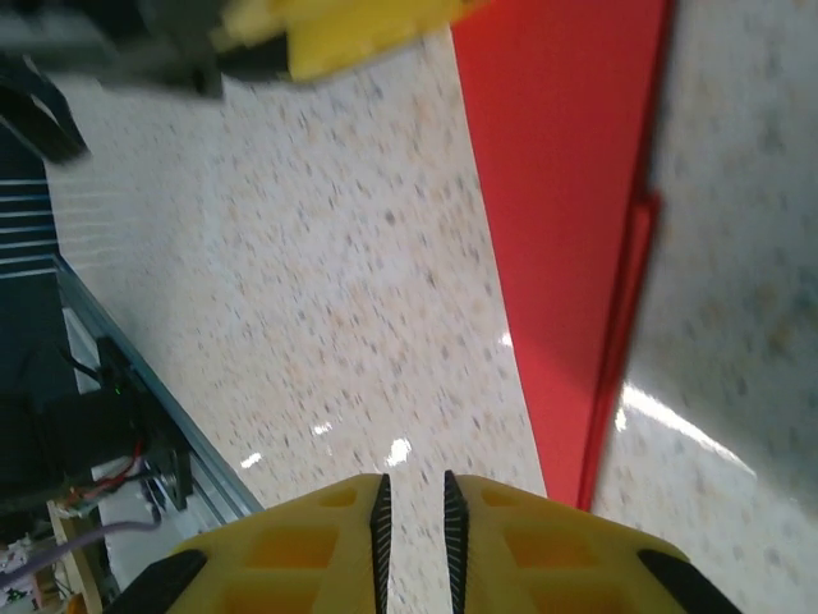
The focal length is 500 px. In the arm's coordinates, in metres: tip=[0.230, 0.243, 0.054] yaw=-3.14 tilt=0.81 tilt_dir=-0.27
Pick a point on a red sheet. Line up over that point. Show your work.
Red sheet: at (557, 73)
Where the gripper would land: (553, 414)
Gap right in the image ≈ -0.004 m
Gap up in the image ≈ 0.079 m
Image right, in the arm's axes = (cos(yaw), sin(yaw)) = (cos(-3.14), sin(-3.14)) = (-1.000, -0.002)
Image up, in the arm's axes = (-sin(yaw), cos(yaw)) = (0.002, -1.000)
Move = gap right × image right + gap up × image up = -0.004 × (-1.000, -0.002) + 0.079 × (0.002, -1.000) = (0.004, -0.079) m
Target = tip + move = (0.230, 0.243) + (0.004, -0.079) = (0.234, 0.164) m
Length of the move = √(0.004² + (-0.079)²) = 0.079 m
Lined up before moving (within 0.02 m)? 0.079 ≥ 0.02, so no
